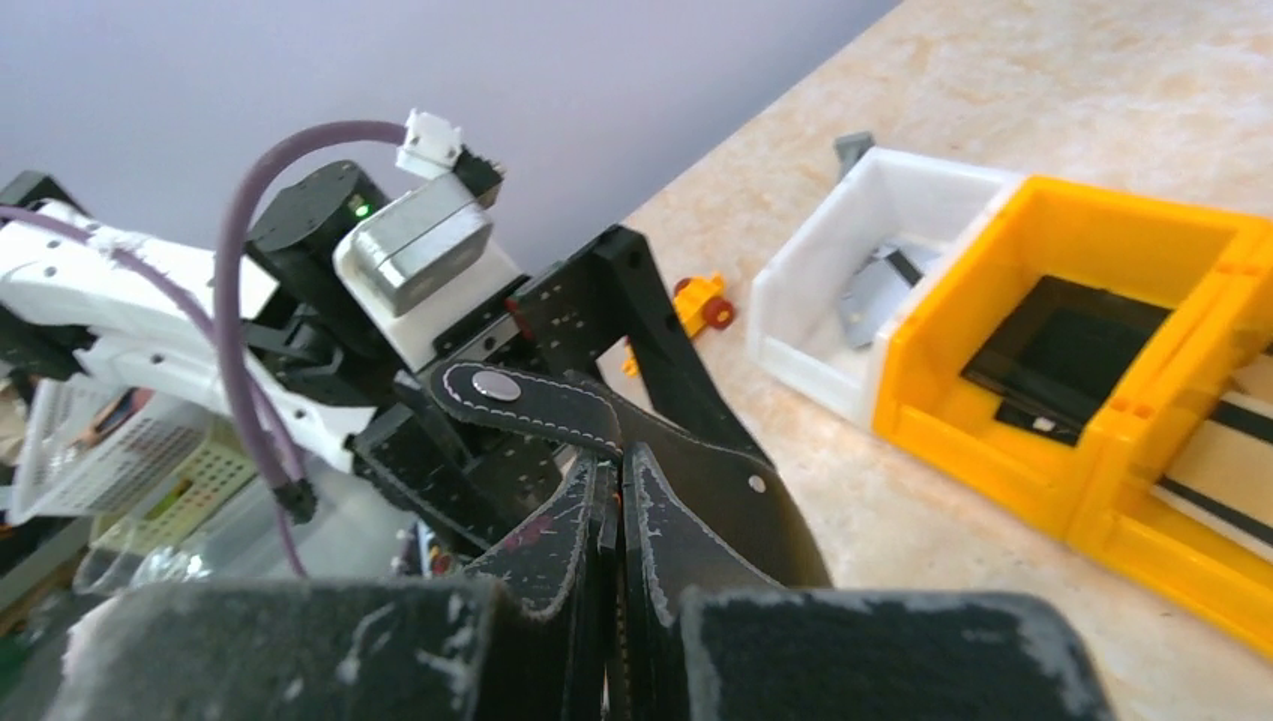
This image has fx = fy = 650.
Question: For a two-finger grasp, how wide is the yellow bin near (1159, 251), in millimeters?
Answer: The yellow bin near (1159, 251): about 124 millimeters.

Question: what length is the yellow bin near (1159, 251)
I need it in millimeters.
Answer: About 183 millimeters.

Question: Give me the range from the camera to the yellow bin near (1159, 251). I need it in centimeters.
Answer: It's roughly 35.6 centimeters from the lens.

